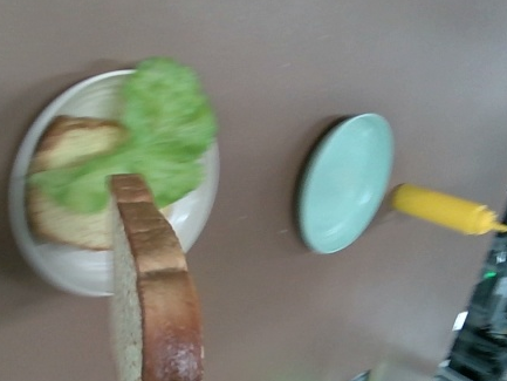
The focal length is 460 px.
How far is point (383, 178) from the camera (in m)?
0.694
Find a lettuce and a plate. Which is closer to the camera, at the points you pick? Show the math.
Lettuce: at (166, 118), depth: about 38.5 cm
Plate: at (349, 167), depth: about 65.2 cm
Depths: 38.5 < 65.2
Closer to the camera: lettuce
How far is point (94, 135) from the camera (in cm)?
36.9
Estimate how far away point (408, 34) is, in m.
0.635
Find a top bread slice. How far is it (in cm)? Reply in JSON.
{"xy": [157, 327], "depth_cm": 13.7}
